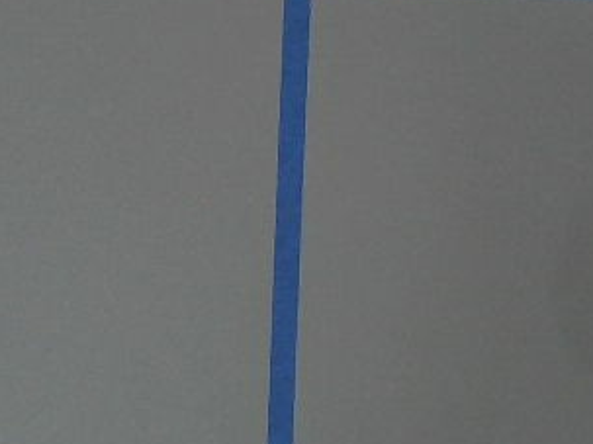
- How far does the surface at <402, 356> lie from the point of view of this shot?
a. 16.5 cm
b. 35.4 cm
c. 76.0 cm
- b
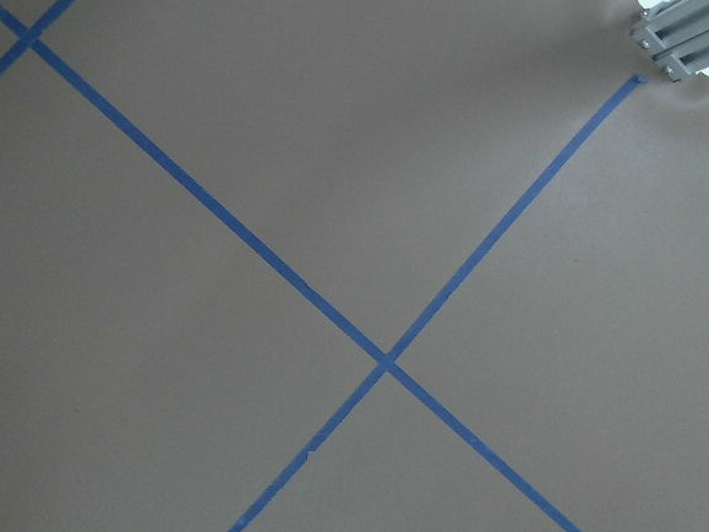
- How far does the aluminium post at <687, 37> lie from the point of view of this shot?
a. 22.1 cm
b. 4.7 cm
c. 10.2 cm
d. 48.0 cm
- d
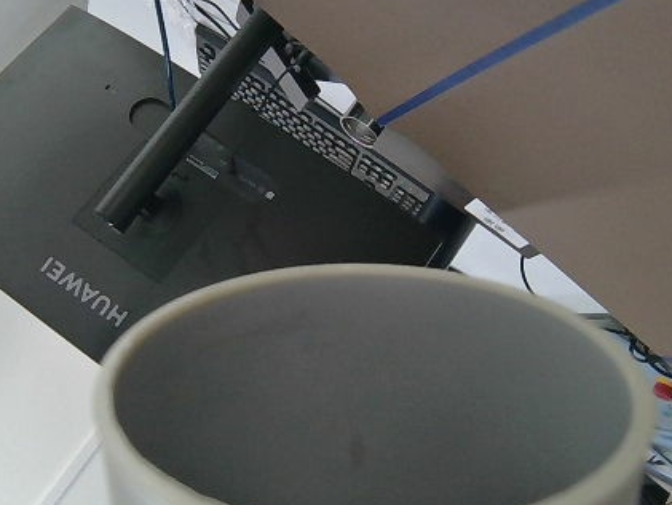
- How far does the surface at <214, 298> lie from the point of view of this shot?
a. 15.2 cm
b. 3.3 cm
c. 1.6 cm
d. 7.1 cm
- a
